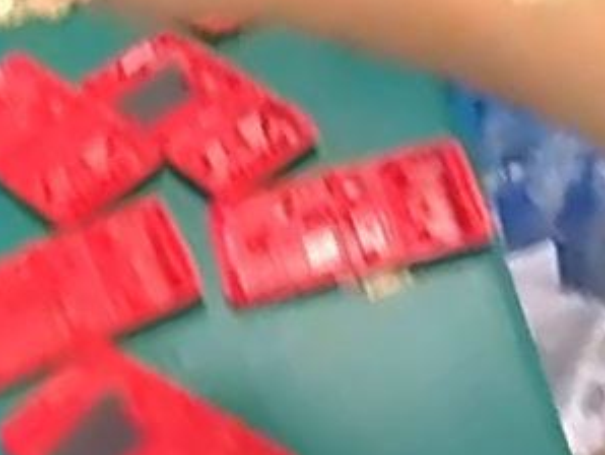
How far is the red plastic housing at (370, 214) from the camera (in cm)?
59.2
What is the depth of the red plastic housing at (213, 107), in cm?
64.2
